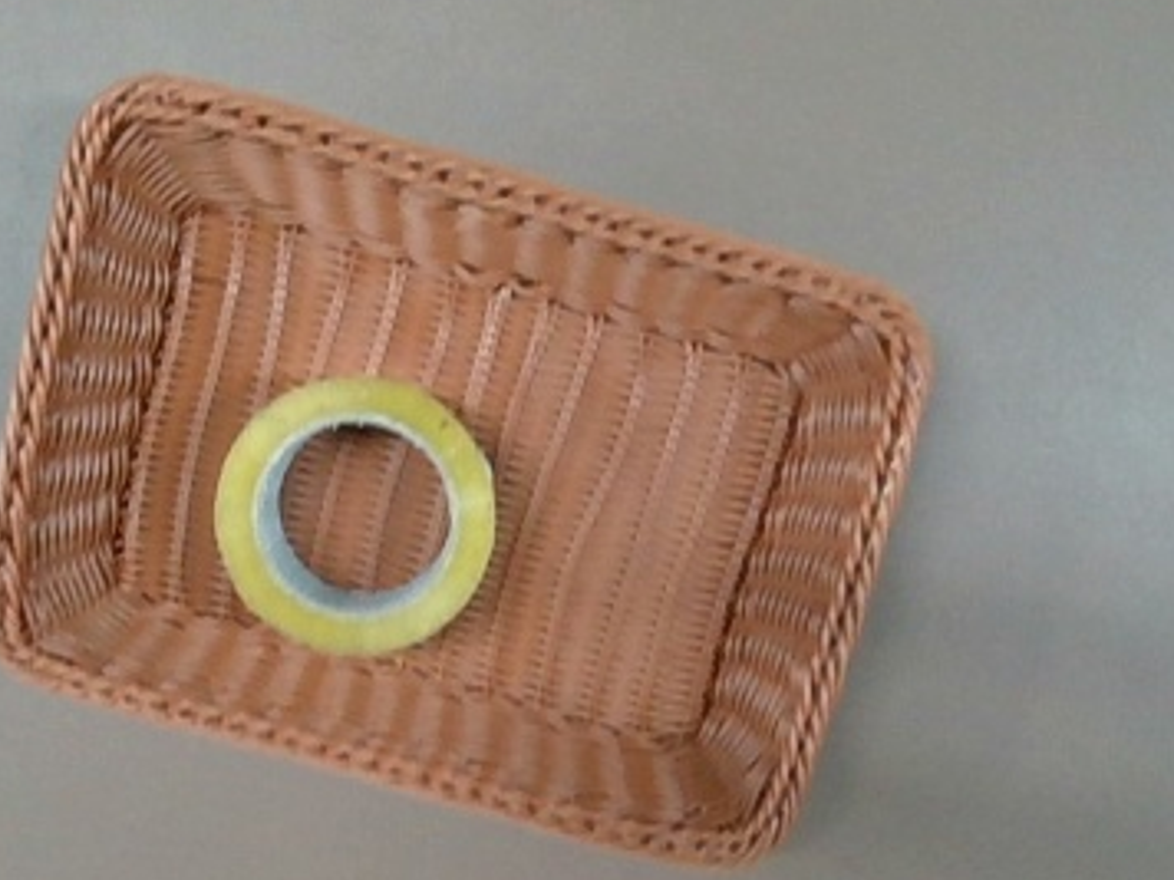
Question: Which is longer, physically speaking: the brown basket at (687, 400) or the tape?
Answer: The brown basket

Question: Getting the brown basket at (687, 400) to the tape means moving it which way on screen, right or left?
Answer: Left

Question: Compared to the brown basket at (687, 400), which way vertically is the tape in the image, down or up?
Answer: Down

